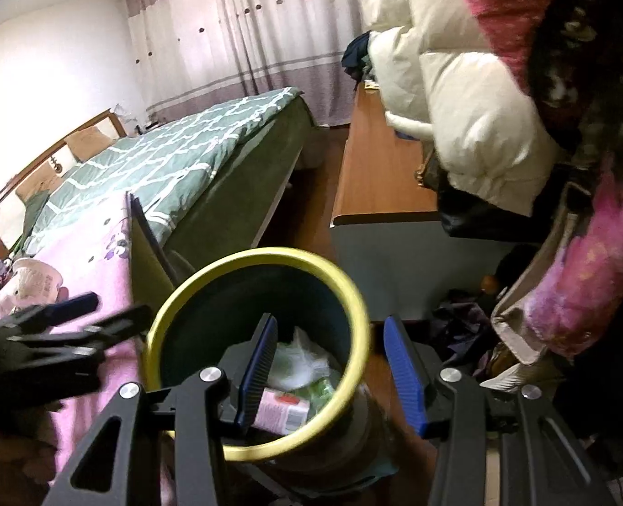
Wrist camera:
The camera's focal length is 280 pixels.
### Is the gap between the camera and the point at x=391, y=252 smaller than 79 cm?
Yep

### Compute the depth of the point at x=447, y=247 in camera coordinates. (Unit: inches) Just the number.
21.9

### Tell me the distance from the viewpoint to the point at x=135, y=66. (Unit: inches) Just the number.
93.4

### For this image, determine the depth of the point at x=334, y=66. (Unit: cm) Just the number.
224.4

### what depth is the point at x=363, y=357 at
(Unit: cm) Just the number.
20.9

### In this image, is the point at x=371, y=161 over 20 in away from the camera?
Yep

